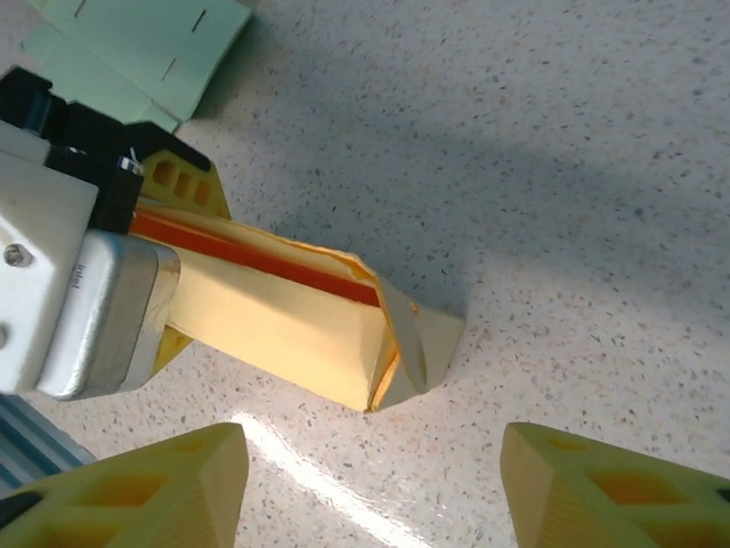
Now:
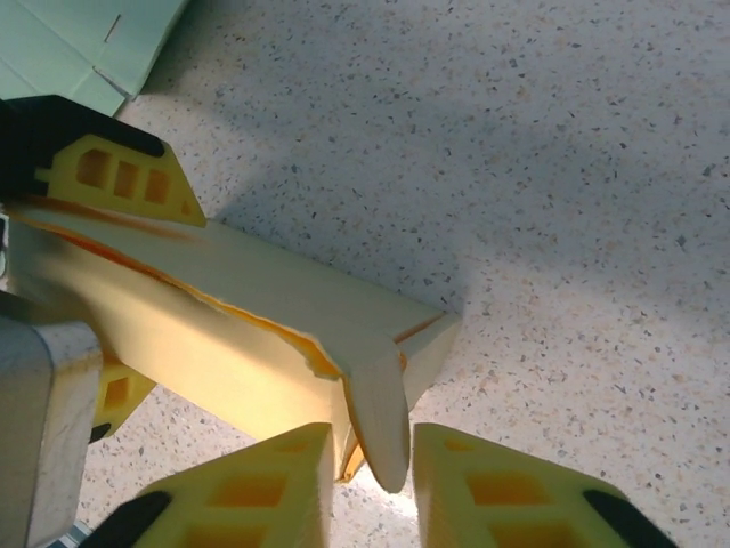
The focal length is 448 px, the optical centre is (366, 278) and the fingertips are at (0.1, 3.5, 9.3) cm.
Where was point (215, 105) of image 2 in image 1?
[252, 125]
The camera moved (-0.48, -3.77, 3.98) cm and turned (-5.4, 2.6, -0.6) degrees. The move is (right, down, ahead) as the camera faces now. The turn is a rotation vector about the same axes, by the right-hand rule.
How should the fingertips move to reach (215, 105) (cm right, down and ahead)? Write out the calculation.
Match in image 1: (252, 125)
Lens distortion: small
Corrected for the turn = (252, 125) rotated by (5.4, -2.6, 0.6) degrees = (227, 72)
Disparity in y = 72 - 105 = -33 px
Pixels from centre = 72 - 278 = -206 px
Depth = (focal length * move down - pixels from centre * move ahead) / disparity = (448 * (-3.77) - (-206) * 3.98) / (-33) = (-1688.96 - (-819.88)) / (-33) = -869.08 / (-33) = 26.3 cm
Right of the camera = (x - centre x) * depth / focal length = (215 - 366) * 26.3 / 448 = -8.9 cm
Down from the camera = (y - centre y) * depth / focal length = (105 - 278) * 26.3 / 448 = -10.2 cm
Offset = (right, down, depth) - fingertips = (-8.9, -10.2, 26.3) - (0.1, 3.5, 9.3) = (-9.0, -13.7, 17.0) cm
Between the fingers? no
